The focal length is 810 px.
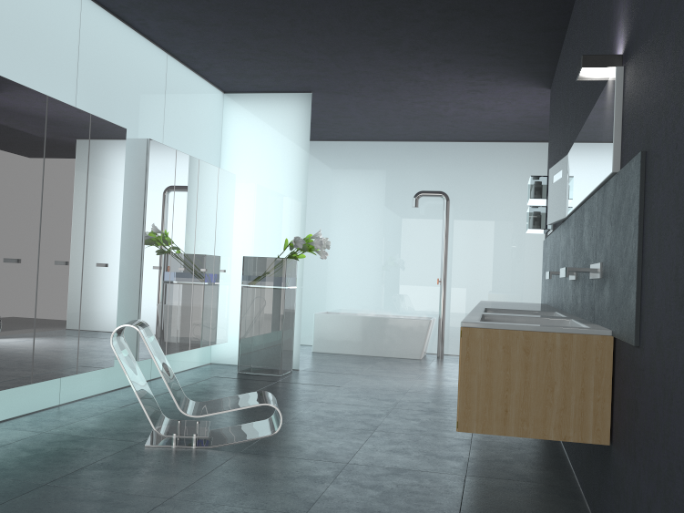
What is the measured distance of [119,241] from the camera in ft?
24.3

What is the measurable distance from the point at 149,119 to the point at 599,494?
249 inches

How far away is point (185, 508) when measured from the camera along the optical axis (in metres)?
4.31

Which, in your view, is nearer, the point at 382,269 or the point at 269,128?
the point at 269,128

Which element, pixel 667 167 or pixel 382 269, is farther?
pixel 382 269

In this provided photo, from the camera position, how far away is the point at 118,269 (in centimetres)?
740

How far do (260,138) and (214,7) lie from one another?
140 inches

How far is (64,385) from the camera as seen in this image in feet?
23.9

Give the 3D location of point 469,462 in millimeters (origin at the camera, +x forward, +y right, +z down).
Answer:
(5843, 910, 1474)

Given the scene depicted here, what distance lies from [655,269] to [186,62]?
25.1 feet

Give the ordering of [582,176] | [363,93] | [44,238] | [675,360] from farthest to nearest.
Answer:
[363,93], [44,238], [582,176], [675,360]

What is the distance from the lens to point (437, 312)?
1438 cm

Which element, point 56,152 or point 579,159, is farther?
point 56,152

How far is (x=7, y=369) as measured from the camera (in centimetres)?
573

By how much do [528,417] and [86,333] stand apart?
4179 mm

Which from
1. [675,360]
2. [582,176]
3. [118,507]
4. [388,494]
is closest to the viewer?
[675,360]

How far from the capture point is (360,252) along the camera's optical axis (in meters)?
14.7

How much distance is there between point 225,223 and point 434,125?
4392mm

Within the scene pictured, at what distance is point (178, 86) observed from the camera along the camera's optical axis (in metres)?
9.63

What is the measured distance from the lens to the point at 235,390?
28.7 feet

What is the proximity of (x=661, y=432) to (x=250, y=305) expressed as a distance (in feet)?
25.3

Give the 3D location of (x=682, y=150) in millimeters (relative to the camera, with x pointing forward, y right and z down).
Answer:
(2704, 1115, -347)

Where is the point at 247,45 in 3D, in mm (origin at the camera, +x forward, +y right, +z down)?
(8842, -1045, -2328)
